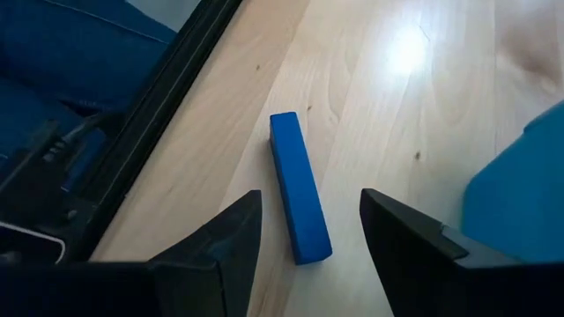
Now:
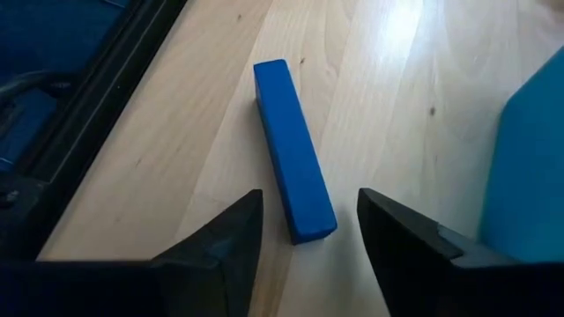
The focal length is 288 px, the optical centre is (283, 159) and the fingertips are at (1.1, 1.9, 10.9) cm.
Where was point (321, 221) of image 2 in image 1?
[319, 246]
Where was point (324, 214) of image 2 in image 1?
[322, 240]
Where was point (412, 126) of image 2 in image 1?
[400, 168]
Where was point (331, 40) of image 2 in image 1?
[334, 91]
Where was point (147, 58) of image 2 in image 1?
[178, 98]
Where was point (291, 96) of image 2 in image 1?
[299, 142]
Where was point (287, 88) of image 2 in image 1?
[296, 135]
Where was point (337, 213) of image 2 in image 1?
[333, 241]
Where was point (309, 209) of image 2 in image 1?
[310, 234]
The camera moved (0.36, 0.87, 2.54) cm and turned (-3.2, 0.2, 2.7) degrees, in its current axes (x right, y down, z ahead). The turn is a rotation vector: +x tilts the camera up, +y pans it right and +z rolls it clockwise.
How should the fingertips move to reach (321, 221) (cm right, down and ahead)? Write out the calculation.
Match in image 1: (319, 246)
Lens distortion: small
Corrected for the turn = (319, 246) rotated by (3.2, -0.2, -2.7) degrees = (321, 227)
Parallax in y = 227 - 221 = 6 px, too small to triangulate
Depth by eye ≈ 9.4 cm
Right of the camera = (x - centre x) * depth / focal length = (321 - 283) * 9.4 / 288 = 1.2 cm
Down from the camera = (y - centre y) * depth / focal length = (221 - 159) * 9.4 / 288 = 2.0 cm
Offset = (right, down, depth) - fingertips = (1.2, 2.0, 9.4) - (1.1, 1.9, 10.9) = (0.1, 0.1, -1.5) cm
Is that point where the fingertips would close? yes
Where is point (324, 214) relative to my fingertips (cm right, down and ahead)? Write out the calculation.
Match in image 1: (322, 240)
Lens distortion: small
Corrected for the turn = (322, 240) rotated by (3.2, -0.2, -2.7) degrees = (324, 221)
Parallax in y = 221 - 214 = 7 px, too small to triangulate
Depth by eye ≈ 9.5 cm
Right of the camera = (x - centre x) * depth / focal length = (324 - 283) * 9.5 / 288 = 1.4 cm
Down from the camera = (y - centre y) * depth / focal length = (214 - 159) * 9.5 / 288 = 1.8 cm
Offset = (right, down, depth) - fingertips = (1.4, 1.8, 9.5) - (1.1, 1.9, 10.9) = (0.3, -0.1, -1.4) cm
Is that point where the fingertips would close? yes
